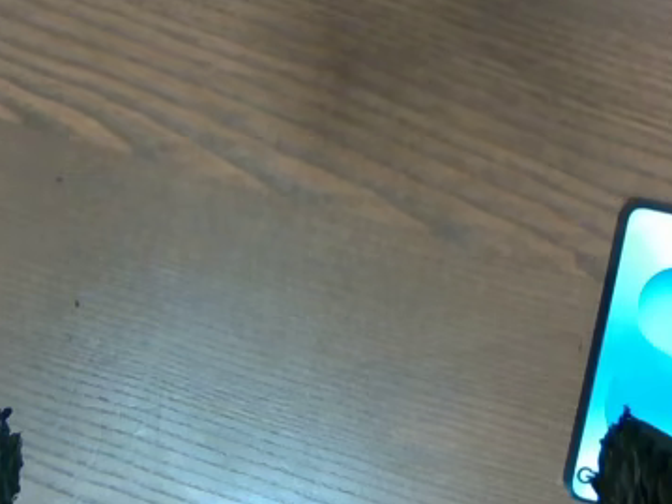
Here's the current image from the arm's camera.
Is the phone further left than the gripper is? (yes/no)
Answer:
no
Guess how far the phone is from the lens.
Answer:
0.315 meters
